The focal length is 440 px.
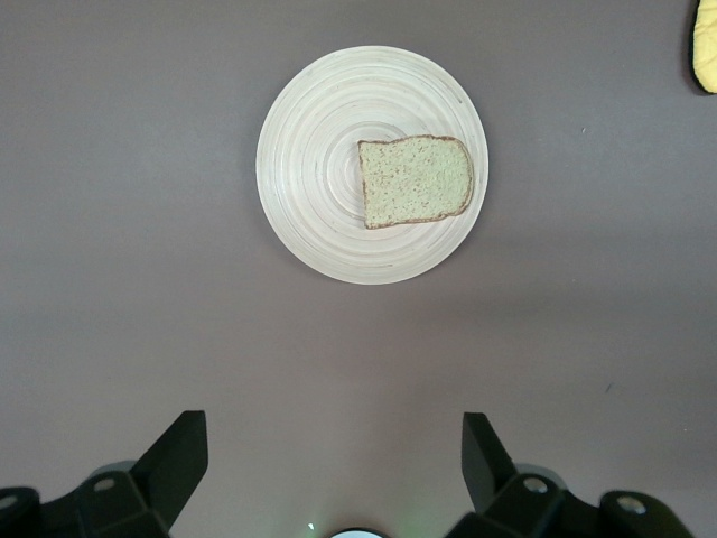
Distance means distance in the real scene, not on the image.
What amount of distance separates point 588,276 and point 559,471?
1.028ft

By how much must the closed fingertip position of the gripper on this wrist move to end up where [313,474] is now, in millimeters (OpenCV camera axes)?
(-68, 259, 527)

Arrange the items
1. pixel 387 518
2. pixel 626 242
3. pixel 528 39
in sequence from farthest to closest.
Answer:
1. pixel 387 518
2. pixel 626 242
3. pixel 528 39

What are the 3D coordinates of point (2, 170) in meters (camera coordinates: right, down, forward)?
(-0.512, -0.147, 0.614)

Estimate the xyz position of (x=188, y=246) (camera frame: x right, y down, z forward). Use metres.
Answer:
(-0.252, -0.040, 0.629)

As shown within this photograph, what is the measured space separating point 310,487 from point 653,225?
2.120 feet

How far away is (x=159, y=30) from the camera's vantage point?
1.883 feet

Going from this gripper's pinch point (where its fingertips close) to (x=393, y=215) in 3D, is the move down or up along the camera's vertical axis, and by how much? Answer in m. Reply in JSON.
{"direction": "up", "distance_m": 0.139}

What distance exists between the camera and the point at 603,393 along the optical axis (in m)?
0.651

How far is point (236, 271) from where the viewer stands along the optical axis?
0.635 m

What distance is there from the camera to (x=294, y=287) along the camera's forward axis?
638mm

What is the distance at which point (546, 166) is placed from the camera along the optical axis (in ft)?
1.947

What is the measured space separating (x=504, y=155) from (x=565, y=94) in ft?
0.356

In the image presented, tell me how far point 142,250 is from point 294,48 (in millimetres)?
356

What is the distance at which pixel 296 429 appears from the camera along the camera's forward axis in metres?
0.678

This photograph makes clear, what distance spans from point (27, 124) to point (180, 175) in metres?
0.223

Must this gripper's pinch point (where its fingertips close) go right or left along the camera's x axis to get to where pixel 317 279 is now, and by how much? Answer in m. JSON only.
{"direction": "left", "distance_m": 0.055}

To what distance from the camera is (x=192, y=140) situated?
1.973 ft

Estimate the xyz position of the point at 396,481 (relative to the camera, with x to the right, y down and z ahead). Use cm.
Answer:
(5.4, 33.1, 69.0)

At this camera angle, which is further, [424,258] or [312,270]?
[312,270]

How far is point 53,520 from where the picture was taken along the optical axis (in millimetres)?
101

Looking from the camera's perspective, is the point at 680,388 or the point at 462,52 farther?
the point at 680,388

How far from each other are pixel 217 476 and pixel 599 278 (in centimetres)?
66.3

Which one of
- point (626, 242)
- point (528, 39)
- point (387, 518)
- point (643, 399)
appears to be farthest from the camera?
point (387, 518)

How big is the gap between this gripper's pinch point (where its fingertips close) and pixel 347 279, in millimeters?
447

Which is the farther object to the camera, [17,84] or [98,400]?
[98,400]

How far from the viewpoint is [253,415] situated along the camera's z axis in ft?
2.215
